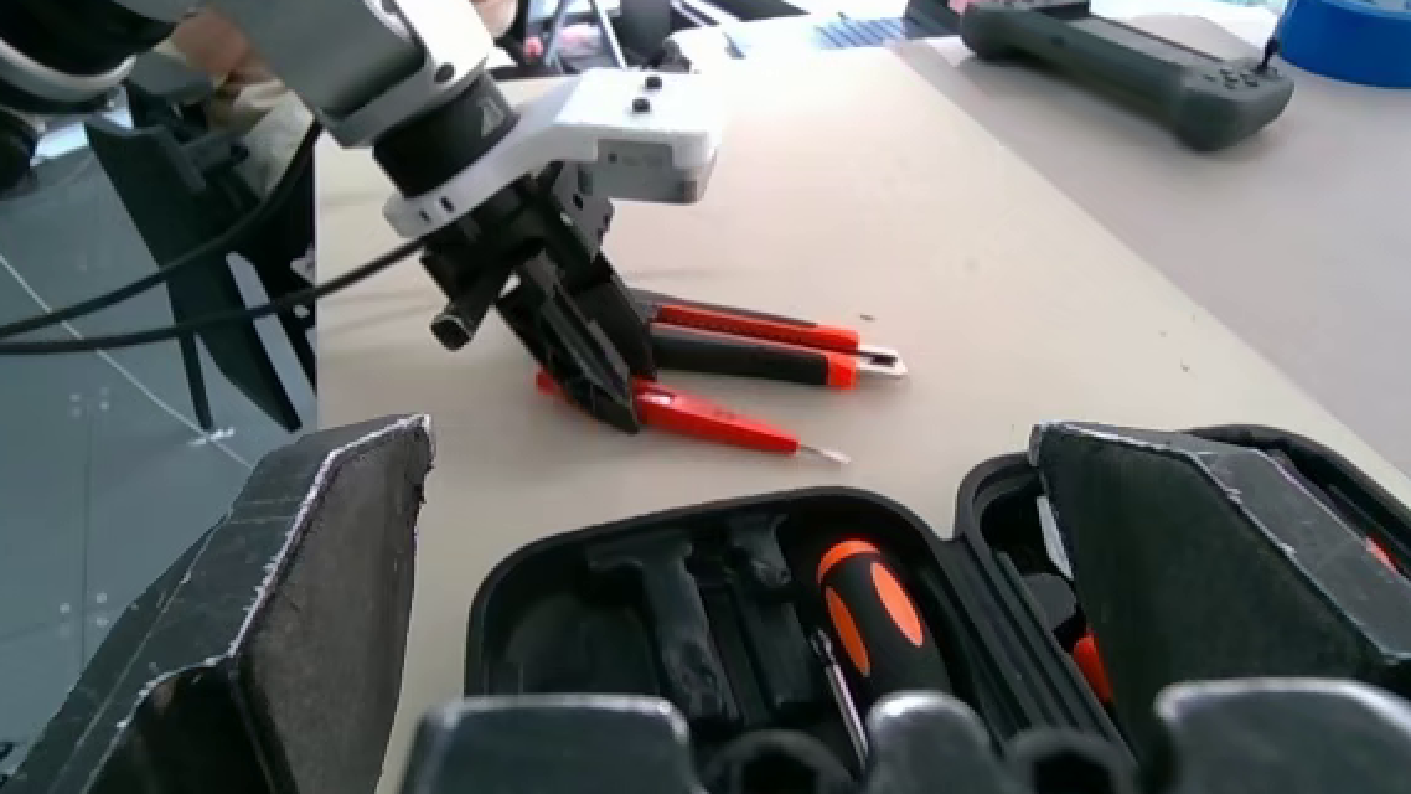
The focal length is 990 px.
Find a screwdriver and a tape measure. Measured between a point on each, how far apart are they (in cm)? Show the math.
Screwdriver: pixel (876, 624), depth ~ 27.0 cm
Tape measure: pixel (1384, 28), depth ~ 62.3 cm
Offset in the image plane ~ 49.7 cm
Depth offset = 62.3 - 27.0 = 35.3 cm
Straight-line distance = sqrt(offset in the image plane**2 + depth offset**2) = sqrt(49.7**2 + 35.3**2) = 61.0 cm
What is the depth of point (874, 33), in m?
1.151
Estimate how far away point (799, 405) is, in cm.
38.7
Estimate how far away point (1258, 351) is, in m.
0.414
